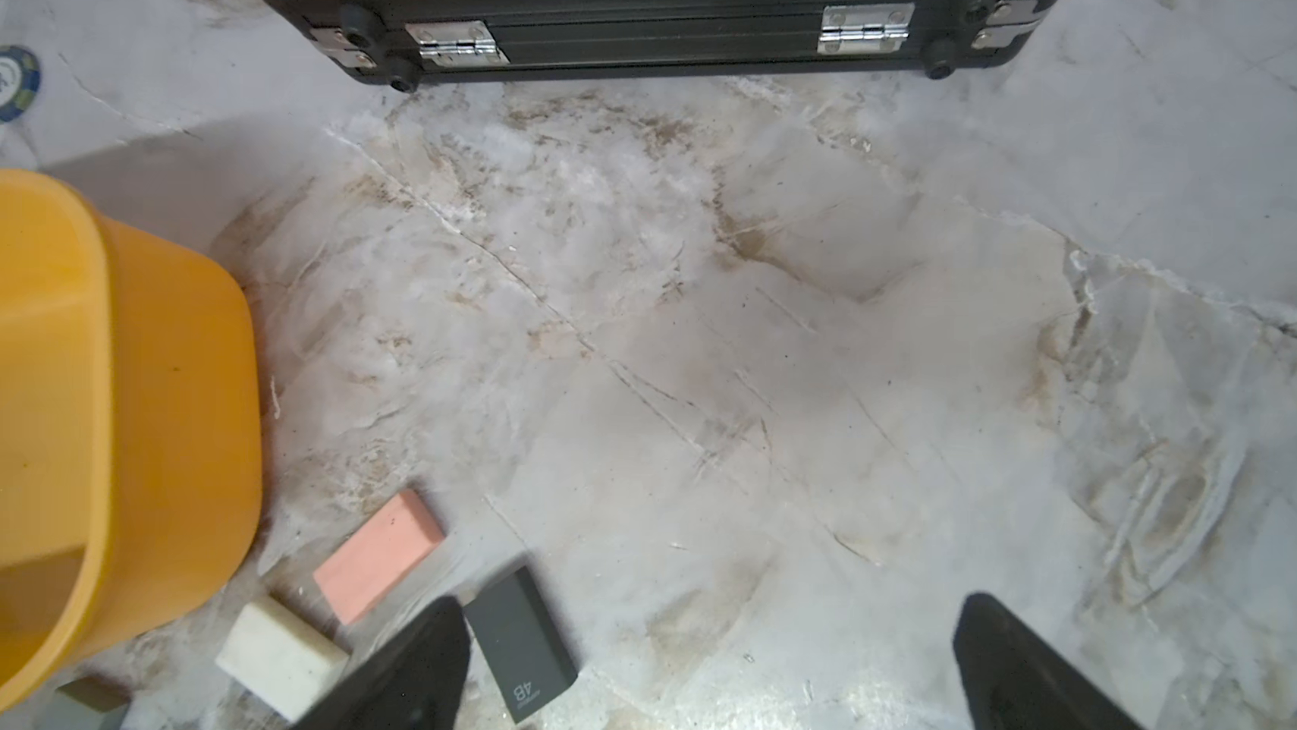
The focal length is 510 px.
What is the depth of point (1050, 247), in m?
0.207
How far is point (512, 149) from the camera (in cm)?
23.3
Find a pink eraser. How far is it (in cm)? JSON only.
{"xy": [394, 541], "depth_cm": 20.1}
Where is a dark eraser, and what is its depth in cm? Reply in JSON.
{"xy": [516, 633], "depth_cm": 19.1}
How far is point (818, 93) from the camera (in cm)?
22.5
